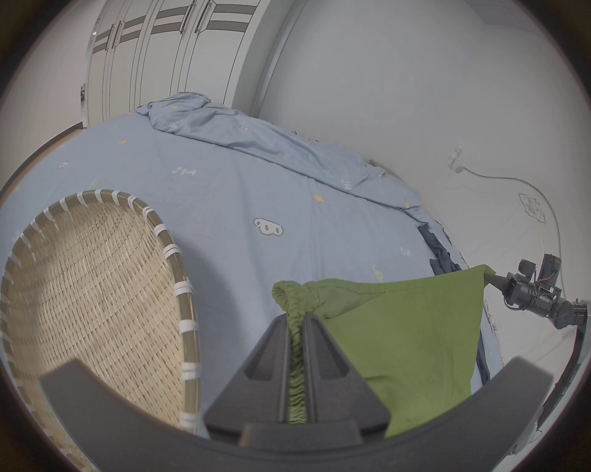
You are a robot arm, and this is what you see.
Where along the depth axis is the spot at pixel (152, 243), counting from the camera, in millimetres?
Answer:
That's 130mm.
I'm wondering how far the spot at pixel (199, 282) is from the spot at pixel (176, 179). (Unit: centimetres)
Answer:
Around 22.3cm, point to point.
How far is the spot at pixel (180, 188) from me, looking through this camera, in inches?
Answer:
About 9.7in.
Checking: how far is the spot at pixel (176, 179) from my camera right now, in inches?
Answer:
The camera is 10.0in from the spot at pixel (176, 179).
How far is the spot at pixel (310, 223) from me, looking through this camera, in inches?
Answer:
Depth: 12.5in.
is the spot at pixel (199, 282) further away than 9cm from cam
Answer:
Yes
